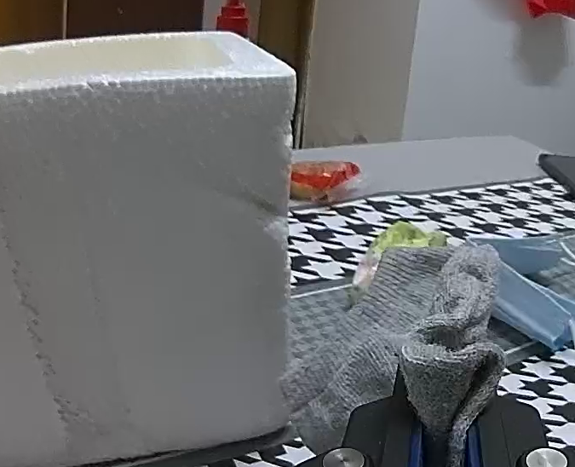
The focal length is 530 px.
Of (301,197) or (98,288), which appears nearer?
(98,288)

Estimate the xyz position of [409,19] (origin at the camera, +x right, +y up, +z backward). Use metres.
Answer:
(0.330, 0.629, -1.419)

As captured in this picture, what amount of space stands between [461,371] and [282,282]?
0.393 ft

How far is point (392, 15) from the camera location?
4.937 feet

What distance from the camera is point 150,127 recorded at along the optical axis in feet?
0.529

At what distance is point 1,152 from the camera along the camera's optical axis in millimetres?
150

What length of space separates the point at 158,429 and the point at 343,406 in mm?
118

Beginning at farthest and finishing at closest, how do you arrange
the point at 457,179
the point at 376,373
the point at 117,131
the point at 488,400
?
the point at 457,179, the point at 117,131, the point at 376,373, the point at 488,400

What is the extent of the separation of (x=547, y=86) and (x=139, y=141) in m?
1.800

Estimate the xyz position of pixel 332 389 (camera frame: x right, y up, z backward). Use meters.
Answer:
(0.010, -0.040, -0.133)

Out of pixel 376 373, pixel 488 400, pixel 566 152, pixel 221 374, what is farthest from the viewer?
pixel 566 152

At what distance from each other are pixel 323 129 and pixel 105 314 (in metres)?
1.982

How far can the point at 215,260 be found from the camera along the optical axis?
0.618ft

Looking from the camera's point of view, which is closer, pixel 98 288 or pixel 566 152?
pixel 98 288

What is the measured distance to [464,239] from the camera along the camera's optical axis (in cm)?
42.0

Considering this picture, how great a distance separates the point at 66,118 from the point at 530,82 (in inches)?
68.87

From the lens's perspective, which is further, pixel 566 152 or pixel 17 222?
pixel 566 152

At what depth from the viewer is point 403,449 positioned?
82mm

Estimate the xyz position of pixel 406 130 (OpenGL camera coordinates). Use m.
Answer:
(0.352, 0.309, -1.527)

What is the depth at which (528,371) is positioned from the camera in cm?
26.9

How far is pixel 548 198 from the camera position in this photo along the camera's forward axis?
50.8cm

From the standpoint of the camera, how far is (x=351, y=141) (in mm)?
1873

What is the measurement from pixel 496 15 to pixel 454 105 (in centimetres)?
32.0
